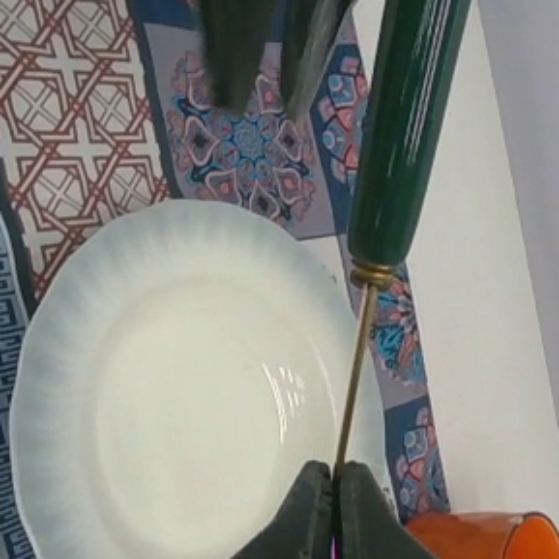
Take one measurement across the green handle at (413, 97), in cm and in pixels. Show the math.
True span ≈ 1.2 cm
Endpoints: (374, 88), (446, 105)
Span in pixels = √((446 - 374)² + (105 - 88)²) = 74 px
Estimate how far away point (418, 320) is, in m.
0.522
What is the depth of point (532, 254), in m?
0.675
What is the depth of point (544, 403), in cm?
66.7
